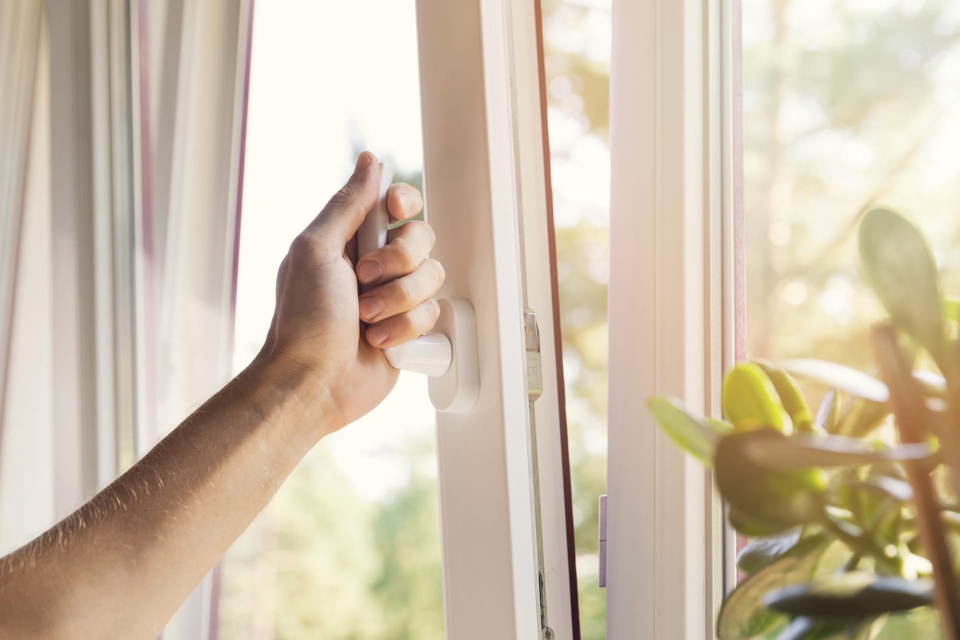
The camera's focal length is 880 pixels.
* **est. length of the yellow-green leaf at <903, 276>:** 4.4cm
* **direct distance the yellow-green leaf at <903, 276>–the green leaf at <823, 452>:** 5.5cm
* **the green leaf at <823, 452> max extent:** 4.9cm
